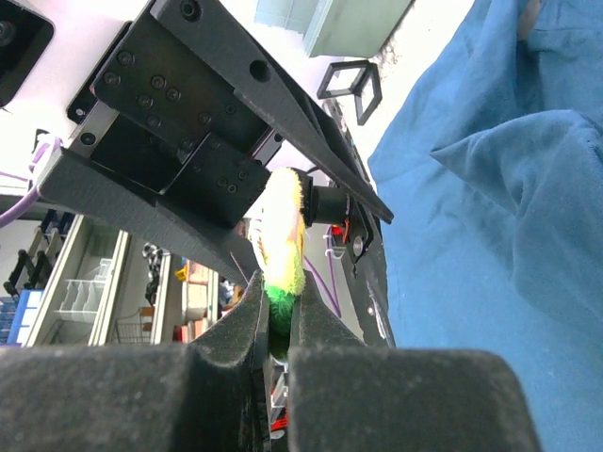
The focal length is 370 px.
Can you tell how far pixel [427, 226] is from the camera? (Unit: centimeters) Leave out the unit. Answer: 40.9
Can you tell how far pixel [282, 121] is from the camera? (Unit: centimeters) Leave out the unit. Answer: 15.0
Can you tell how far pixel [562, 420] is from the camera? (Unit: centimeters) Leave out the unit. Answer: 24.4
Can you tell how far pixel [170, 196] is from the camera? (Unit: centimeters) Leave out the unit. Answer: 18.3
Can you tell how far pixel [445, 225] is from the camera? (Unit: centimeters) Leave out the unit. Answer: 37.8
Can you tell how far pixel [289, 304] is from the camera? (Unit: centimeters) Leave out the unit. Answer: 10.8
